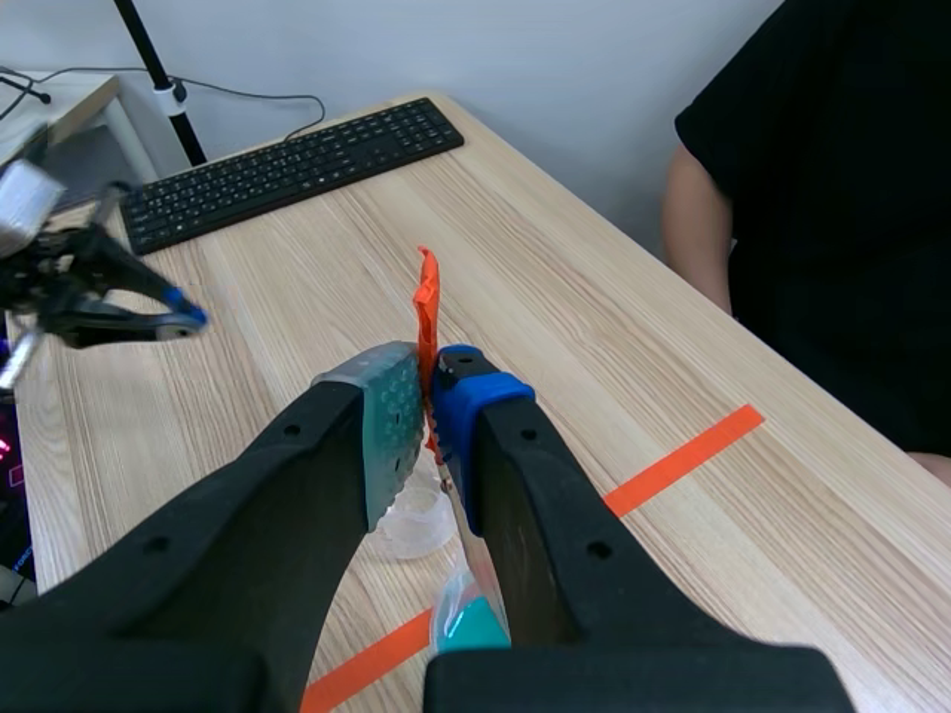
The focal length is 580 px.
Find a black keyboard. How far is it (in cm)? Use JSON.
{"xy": [170, 211], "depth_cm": 67.2}
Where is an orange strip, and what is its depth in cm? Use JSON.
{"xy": [378, 660], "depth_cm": 37.9}
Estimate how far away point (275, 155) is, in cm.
73.7
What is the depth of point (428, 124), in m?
0.773
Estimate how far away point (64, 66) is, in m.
0.911
